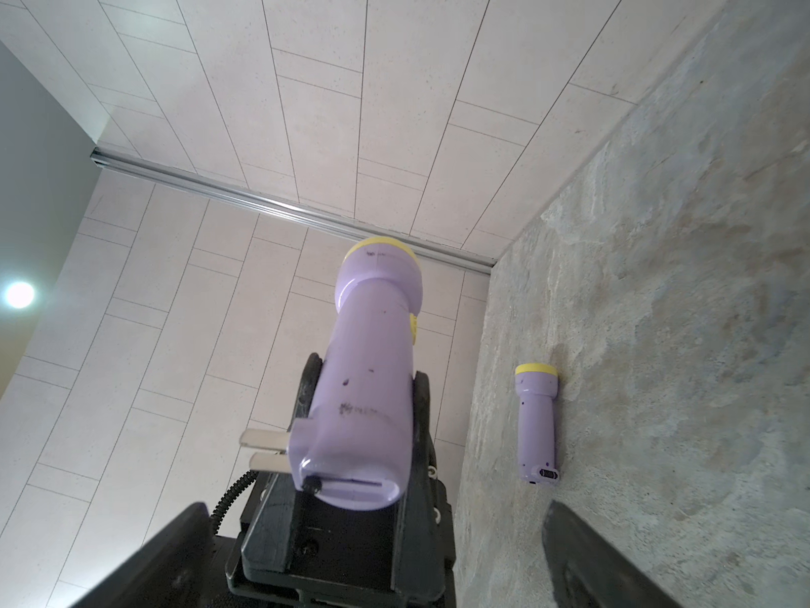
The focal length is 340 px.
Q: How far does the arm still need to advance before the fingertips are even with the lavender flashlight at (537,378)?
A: Something like 0.264 meters.
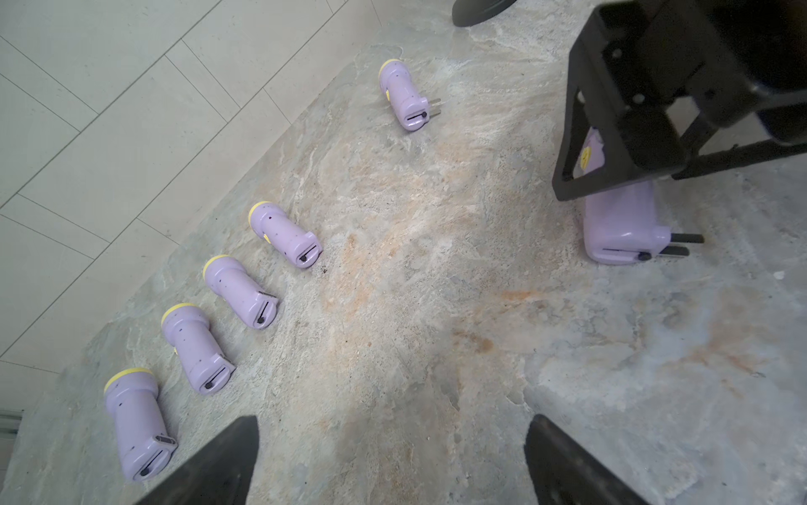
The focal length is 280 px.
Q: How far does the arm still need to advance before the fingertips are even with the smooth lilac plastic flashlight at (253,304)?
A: Something like 0.177 meters.
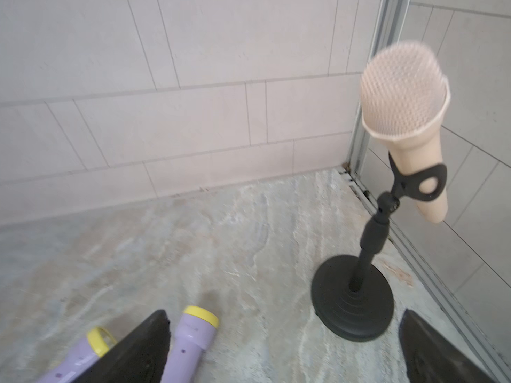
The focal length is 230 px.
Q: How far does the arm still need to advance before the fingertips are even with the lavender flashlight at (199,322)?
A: Something like 0.118 meters.
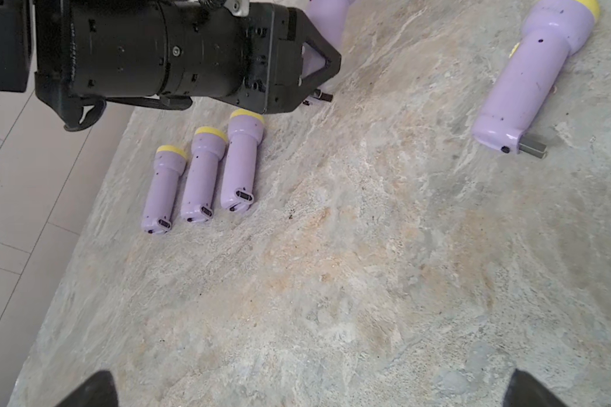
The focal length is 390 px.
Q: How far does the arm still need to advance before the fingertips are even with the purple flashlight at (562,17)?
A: Something like 0.244 meters.
